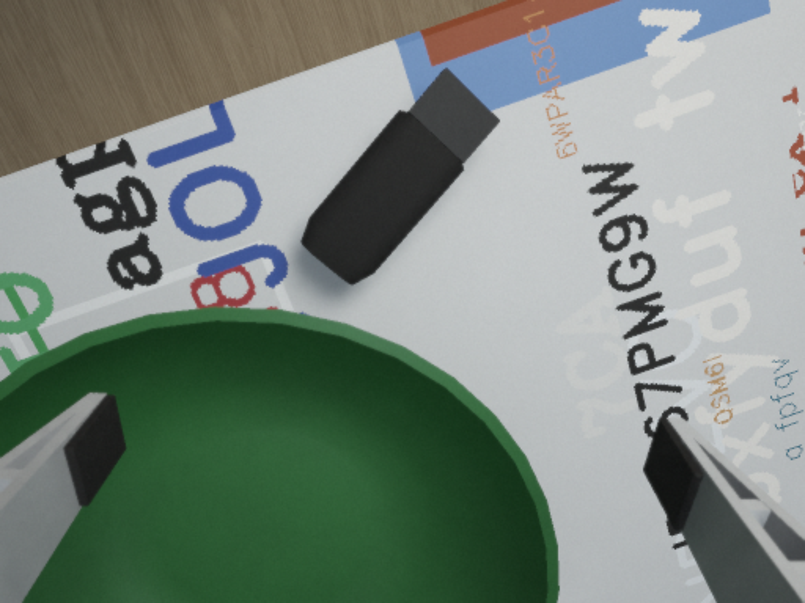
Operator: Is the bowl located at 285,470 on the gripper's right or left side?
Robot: left
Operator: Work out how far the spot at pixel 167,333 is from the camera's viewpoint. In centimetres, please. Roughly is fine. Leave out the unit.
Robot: 12
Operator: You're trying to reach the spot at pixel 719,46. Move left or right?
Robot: right
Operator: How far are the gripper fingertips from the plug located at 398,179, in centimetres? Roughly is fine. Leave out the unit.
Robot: 6
